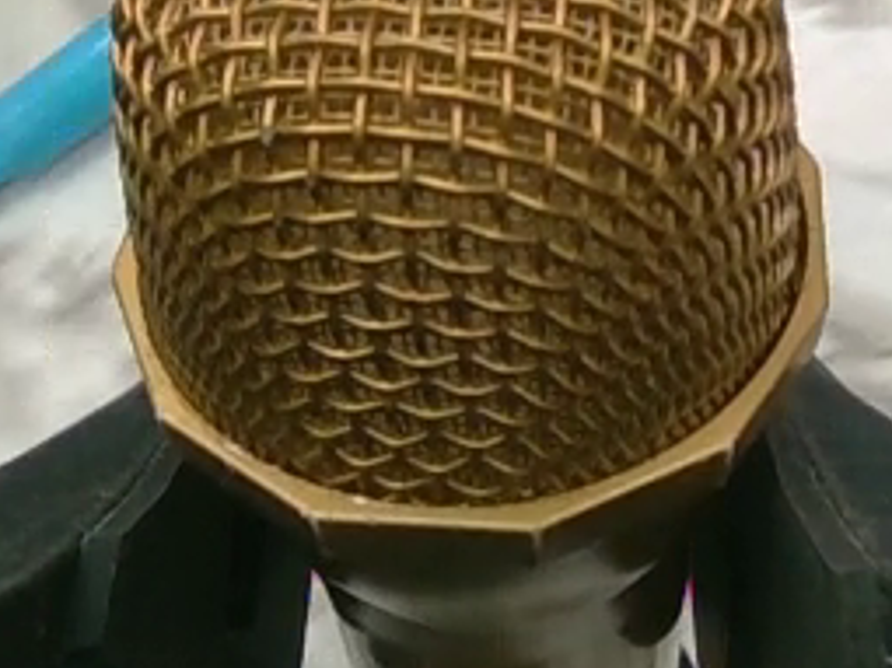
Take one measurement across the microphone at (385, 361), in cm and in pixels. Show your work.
Physical size ≈ 4.8 cm
Edge pixels: (142, 366), (807, 355)
Apparent size = sqrt((807 - 142)^2 + (366 - 355)^2) = 665 px
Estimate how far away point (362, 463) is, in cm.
8.8
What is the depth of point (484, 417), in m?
0.087
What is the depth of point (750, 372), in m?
0.099
